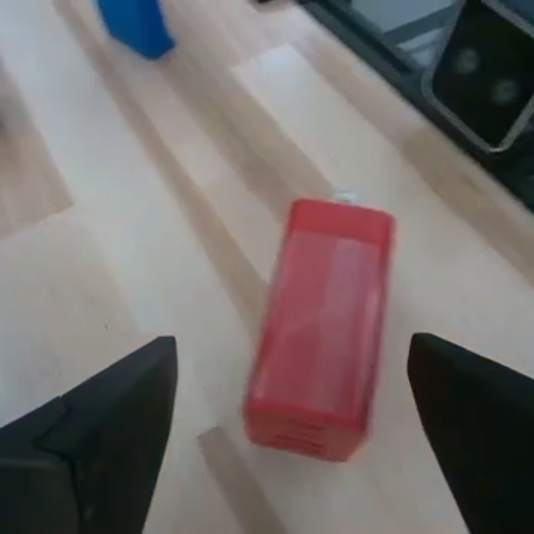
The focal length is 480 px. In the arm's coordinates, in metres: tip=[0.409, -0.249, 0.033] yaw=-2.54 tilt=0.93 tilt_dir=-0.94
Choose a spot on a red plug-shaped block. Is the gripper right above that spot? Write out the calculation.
Red plug-shaped block: pixel (321, 330)
Where the gripper would land: (299, 355)
Offset right in the picture ≈ 0.004 m
Offset up in the picture ≈ 0.003 m
Picture right, in the arm's axes = (cos(yaw), sin(yaw)) = (cos(-2.54), sin(-2.54)) = (-0.824, -0.566)
Picture up, in the arm's axes = (-sin(yaw), cos(yaw)) = (0.566, -0.824)
Move = offset right * picture right + offset up * picture up = 0.004 * (-0.824, -0.566) + 0.003 * (0.566, -0.824) = (-0.002, -0.005) m
Goal = tip + move = (0.409, -0.249) + (-0.002, -0.005) = (0.407, -0.254) m
Length of the move = sqrt((-0.002)^2 + (-0.005)^2) = 0.005 m
Lined up (within 0.02 m)? 0.005 < 0.02, so yes
